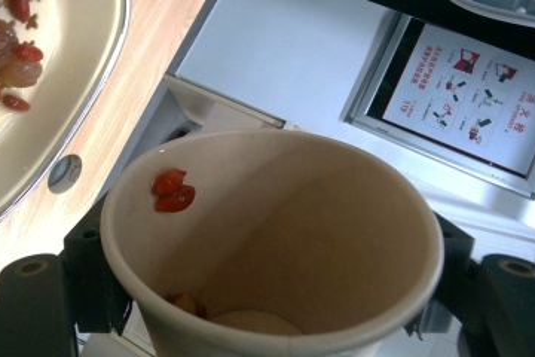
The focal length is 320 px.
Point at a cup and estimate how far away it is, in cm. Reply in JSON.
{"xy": [281, 246], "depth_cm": 13.0}
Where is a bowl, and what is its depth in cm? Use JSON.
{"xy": [57, 140], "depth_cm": 14.8}
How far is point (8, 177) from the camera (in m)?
0.139
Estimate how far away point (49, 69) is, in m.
0.149
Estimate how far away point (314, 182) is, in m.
0.109
